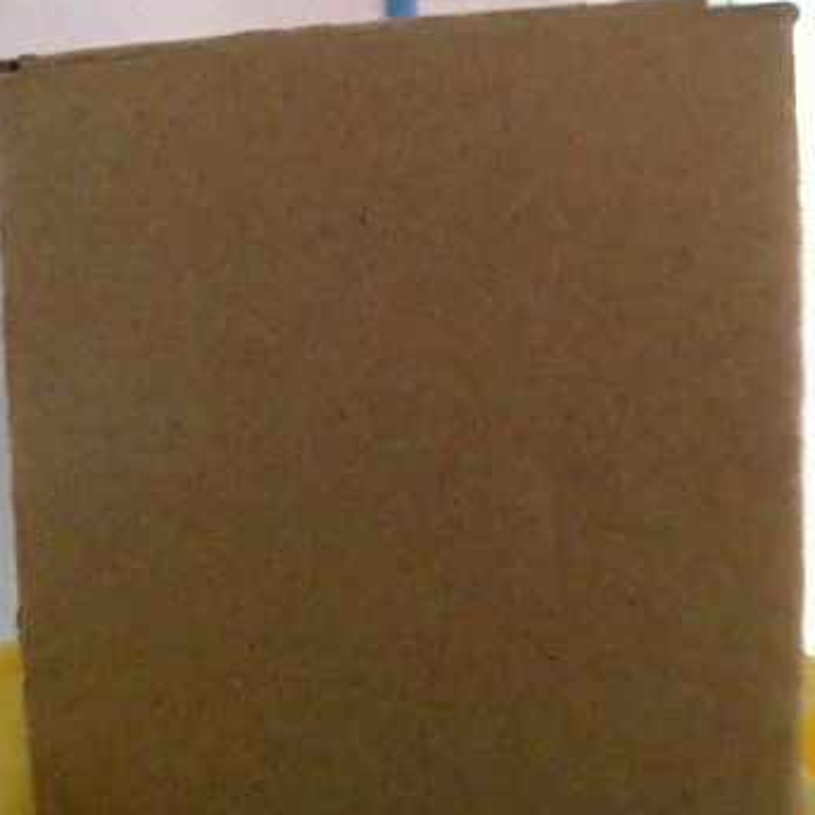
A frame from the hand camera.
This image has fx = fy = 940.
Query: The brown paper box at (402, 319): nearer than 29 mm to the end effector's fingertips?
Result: no
